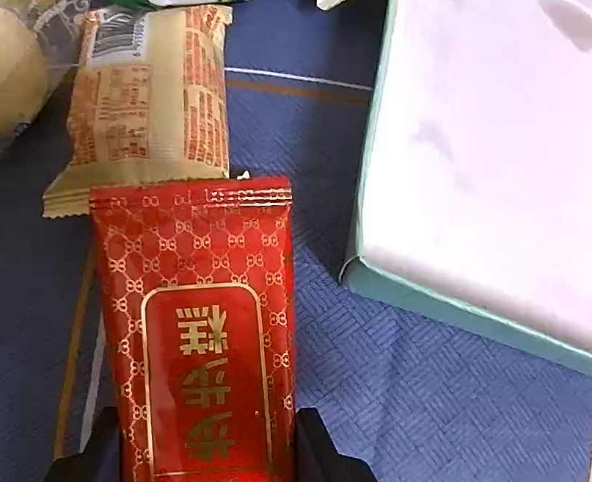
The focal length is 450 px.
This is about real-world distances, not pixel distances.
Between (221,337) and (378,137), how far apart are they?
3.55 inches

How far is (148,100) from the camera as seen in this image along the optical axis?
0.149m

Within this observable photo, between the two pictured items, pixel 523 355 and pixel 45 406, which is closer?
pixel 45 406

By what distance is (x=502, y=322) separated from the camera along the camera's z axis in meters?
0.135

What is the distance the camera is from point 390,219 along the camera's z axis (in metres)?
0.148

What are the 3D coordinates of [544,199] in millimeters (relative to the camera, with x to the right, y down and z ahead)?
(97, -18, 156)

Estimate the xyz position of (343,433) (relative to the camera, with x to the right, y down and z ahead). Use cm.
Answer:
(1.8, 6.5, 14.5)

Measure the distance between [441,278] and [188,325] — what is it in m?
0.083

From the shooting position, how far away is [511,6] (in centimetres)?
19.5

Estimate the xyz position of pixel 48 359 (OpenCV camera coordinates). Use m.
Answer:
(-0.089, 0.042, 0.142)

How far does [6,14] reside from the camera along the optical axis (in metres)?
0.130

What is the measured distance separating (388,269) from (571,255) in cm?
7.8

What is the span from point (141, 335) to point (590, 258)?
6.41 inches

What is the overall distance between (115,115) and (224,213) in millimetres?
66

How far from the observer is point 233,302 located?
0.111 meters

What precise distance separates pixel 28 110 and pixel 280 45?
0.112 metres

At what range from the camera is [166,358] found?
10.5cm

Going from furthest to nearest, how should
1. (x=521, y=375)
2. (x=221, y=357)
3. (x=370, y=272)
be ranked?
(x=521, y=375) > (x=370, y=272) > (x=221, y=357)

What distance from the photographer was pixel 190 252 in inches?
4.35

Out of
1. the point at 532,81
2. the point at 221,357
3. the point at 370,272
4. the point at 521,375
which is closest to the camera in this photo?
the point at 221,357

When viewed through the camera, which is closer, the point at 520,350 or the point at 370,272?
the point at 370,272

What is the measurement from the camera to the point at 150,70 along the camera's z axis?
154mm

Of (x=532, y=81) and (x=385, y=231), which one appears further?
(x=532, y=81)
